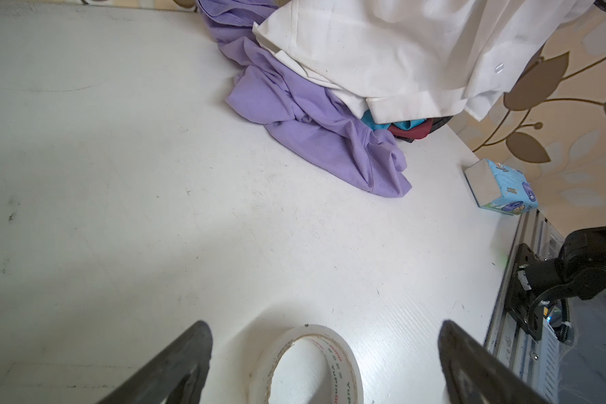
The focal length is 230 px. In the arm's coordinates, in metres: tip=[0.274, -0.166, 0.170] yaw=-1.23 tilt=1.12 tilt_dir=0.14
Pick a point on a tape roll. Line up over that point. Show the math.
Tape roll: at (328, 341)
Where the gripper would land: (262, 356)
Gap right in the image ~ 0.056 m
Gap up in the image ~ 0.012 m
Image right, in the arm's axes = (cos(yaw), sin(yaw)) = (cos(-1.23), sin(-1.23)) = (0.334, -0.942)
Image up, in the arm's axes = (-sin(yaw), cos(yaw)) = (0.942, 0.334)
Move = gap right * image right + gap up * image up = 0.056 * (0.334, -0.942) + 0.012 * (0.942, 0.334) = (0.030, -0.049) m
Target = tip + move = (0.274, -0.166) + (0.030, -0.049) = (0.304, -0.215) m
Length of the move = sqrt(0.030**2 + (-0.049)**2) = 0.057 m
Lined up to begin with (within 0.02 m)? 0.057 >= 0.02, so no
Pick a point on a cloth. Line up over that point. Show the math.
Cloth: at (432, 58)
Where the gripper would land: (262, 356)
Gap right in the image ~ 0.172 m
Gap up in the image ~ 0.350 m
Image right, in the arm's axes = (cos(yaw), sin(yaw)) = (cos(-1.23), sin(-1.23)) = (0.334, -0.942)
Image up, in the arm's axes = (-sin(yaw), cos(yaw)) = (0.942, 0.334)
Move = gap right * image right + gap up * image up = 0.172 * (0.334, -0.942) + 0.350 * (0.942, 0.334) = (0.387, -0.045) m
Target = tip + move = (0.274, -0.166) + (0.387, -0.045) = (0.661, -0.211) m
Length of the move = sqrt(0.387**2 + (-0.045)**2) = 0.390 m
Lined up to begin with (within 0.02 m)? 0.390 >= 0.02, so no
